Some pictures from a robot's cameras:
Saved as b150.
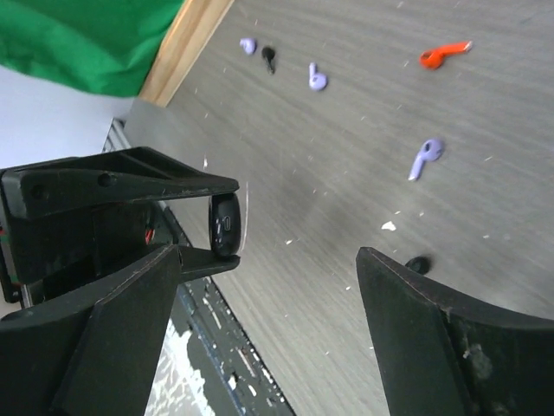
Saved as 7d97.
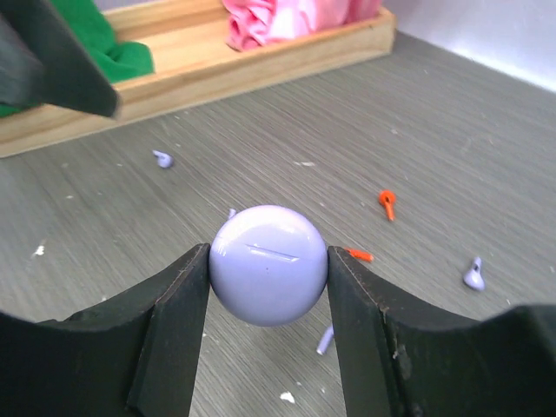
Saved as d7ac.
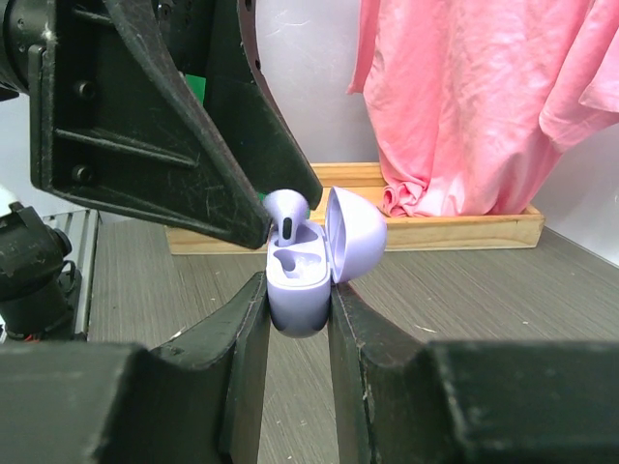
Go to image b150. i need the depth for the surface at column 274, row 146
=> That's 36.9 cm.
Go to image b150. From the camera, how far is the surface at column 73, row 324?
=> 7.2 cm from the camera.
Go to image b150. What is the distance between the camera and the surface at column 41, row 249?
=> 17.6 cm.
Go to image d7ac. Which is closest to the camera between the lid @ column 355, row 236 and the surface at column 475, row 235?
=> The lid @ column 355, row 236 is closest.
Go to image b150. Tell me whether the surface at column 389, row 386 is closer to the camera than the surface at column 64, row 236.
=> yes
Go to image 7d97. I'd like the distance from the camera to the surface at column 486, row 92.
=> Roughly 45.6 cm from the viewpoint.
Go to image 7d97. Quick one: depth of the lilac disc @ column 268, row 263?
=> 13.0 cm from the camera.
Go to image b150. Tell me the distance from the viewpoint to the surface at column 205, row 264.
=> Around 22.8 cm.
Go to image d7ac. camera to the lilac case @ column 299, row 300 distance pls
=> Looks like 11.4 cm.
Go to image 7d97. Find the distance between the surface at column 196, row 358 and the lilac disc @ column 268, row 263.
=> 4.3 cm
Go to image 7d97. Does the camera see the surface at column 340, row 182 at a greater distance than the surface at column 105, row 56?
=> no
